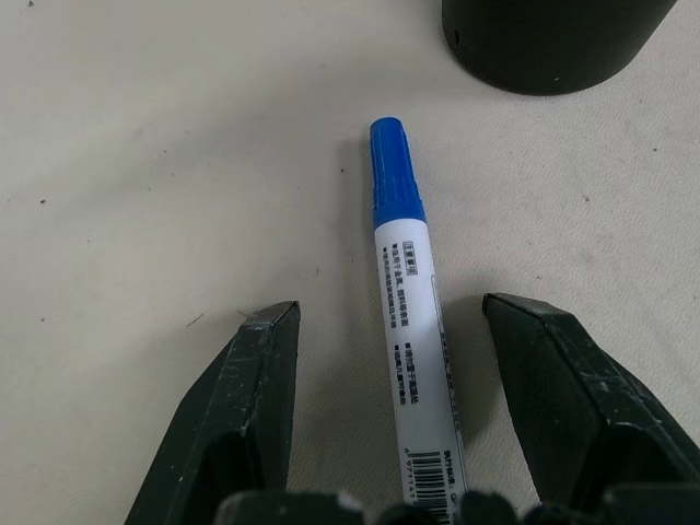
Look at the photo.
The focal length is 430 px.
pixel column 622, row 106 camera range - 0.126 meters
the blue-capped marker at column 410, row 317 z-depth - 0.097 meters
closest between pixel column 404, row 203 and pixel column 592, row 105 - pixel column 404, row 203
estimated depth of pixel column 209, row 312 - 0.122 meters
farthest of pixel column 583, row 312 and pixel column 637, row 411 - pixel column 583, row 312
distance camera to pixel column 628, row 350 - 0.102 meters
